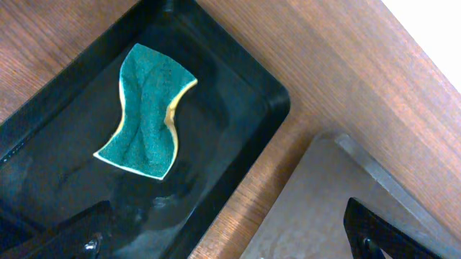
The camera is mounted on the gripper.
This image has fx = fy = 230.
fingertip closer (the sponge at (140,150) or the black tray at (233,110)):
the sponge
